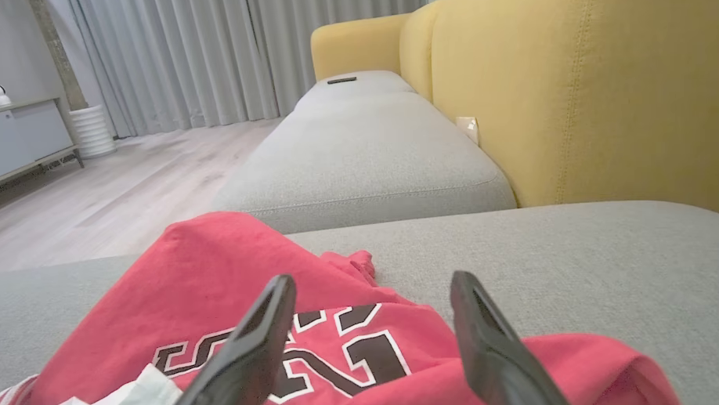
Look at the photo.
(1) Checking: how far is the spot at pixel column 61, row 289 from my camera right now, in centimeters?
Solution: From the viewpoint of this photo, the spot at pixel column 61, row 289 is 39 cm away.
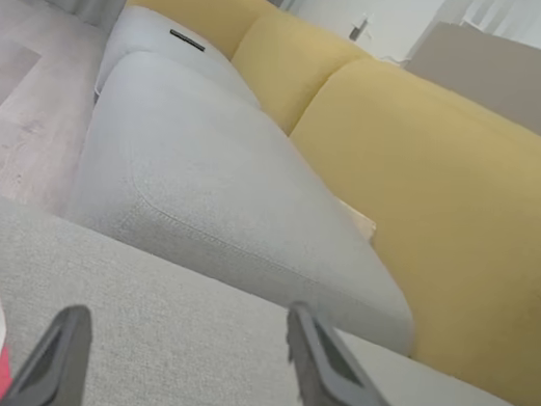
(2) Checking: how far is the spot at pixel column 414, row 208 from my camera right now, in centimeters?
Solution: From the viewpoint of this photo, the spot at pixel column 414, row 208 is 110 cm away.
